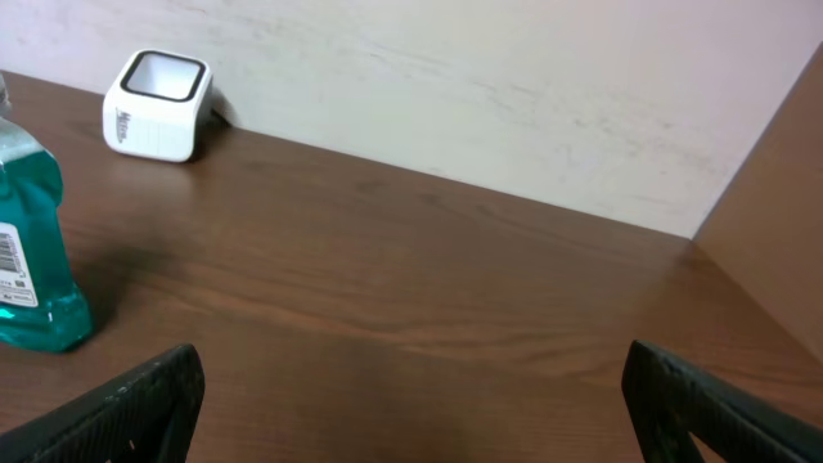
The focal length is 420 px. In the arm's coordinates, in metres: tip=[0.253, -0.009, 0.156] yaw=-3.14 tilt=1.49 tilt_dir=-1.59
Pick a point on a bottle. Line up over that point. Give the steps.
Bottle: pixel (44, 308)
Where the gripper would land: below the picture
Gap right in the picture ~ -0.175 m
Gap up in the picture ~ 0.106 m
Picture right, in the arm's axes = (cos(yaw), sin(yaw)) = (cos(-3.14), sin(-3.14)) = (-1.000, -0.002)
Picture up, in the arm's axes = (-sin(yaw), cos(yaw)) = (0.002, -1.000)
Move = gap right * picture right + gap up * picture up = -0.175 * (-1.000, -0.002) + 0.106 * (0.002, -1.000) = (0.175, -0.106) m
New position = tip + move = (0.253, -0.009) + (0.175, -0.106) = (0.428, -0.115) m
Distance to move = sqrt(0.175**2 + (-0.106)**2) = 0.205 m
Lined up before the move (within 0.02 m)? 0.205 >= 0.02, so no
